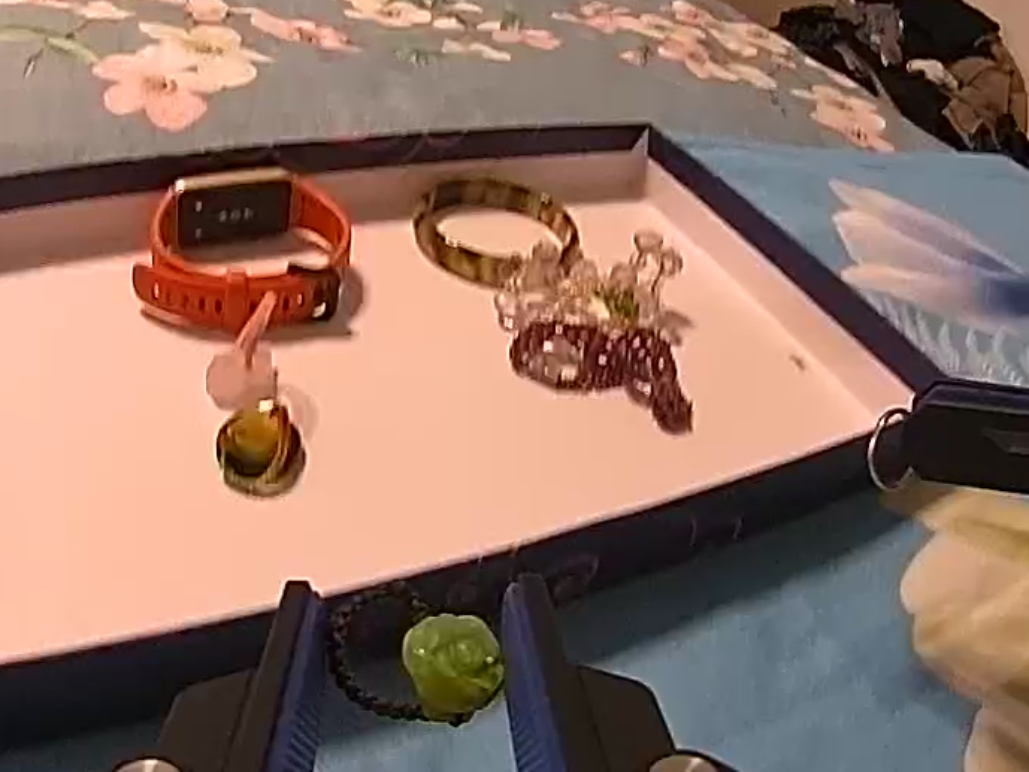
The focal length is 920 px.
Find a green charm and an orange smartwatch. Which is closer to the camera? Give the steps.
Green charm: pixel (453, 660), depth: about 12.1 cm
Orange smartwatch: pixel (229, 208), depth: about 30.4 cm
Compare the depths: 12.1 < 30.4
Answer: green charm
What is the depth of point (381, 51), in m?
0.684
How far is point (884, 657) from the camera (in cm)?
21.2
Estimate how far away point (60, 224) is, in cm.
29.1
